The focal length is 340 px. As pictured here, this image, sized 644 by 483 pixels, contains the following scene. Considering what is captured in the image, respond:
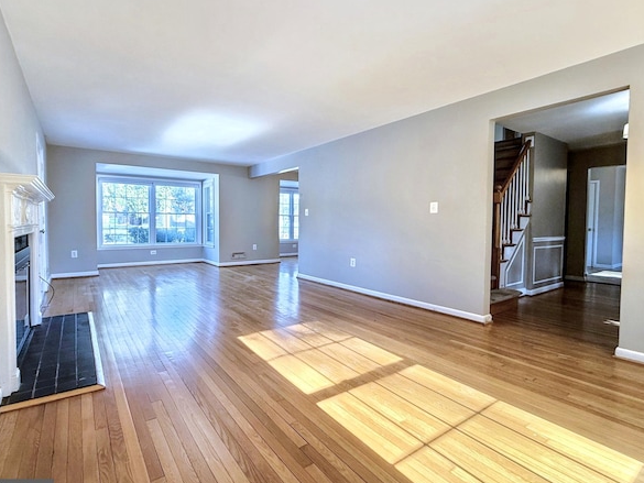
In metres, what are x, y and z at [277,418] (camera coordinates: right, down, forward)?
(-0.24, 0.96, 1.81)

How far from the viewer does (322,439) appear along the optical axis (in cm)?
164

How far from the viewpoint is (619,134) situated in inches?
200

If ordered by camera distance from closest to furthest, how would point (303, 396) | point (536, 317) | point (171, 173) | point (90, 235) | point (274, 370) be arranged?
point (303, 396)
point (274, 370)
point (536, 317)
point (90, 235)
point (171, 173)

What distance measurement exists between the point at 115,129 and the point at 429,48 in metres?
4.51

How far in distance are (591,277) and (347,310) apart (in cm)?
507

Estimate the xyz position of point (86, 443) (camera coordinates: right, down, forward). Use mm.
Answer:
(-1118, 961, 1588)

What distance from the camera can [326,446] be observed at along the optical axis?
159 centimetres

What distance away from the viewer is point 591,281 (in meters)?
6.05

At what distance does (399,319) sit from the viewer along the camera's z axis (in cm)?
370

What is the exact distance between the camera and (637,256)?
2.58 meters

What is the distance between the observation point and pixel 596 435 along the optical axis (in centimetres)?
167

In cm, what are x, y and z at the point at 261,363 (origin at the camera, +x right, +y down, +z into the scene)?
(-46, 92, 253)

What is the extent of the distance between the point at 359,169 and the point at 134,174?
564cm

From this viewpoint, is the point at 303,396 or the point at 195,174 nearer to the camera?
the point at 303,396

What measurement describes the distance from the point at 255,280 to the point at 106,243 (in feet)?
13.3

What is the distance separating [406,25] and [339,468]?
2629 millimetres

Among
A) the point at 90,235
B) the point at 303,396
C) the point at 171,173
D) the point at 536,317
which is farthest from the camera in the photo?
the point at 171,173

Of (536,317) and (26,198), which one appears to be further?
(536,317)

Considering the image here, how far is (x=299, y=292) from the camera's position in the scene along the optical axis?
5166mm

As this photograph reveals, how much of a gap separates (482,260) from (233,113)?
336 cm

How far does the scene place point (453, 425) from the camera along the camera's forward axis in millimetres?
1756

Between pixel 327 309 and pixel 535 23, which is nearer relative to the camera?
pixel 535 23
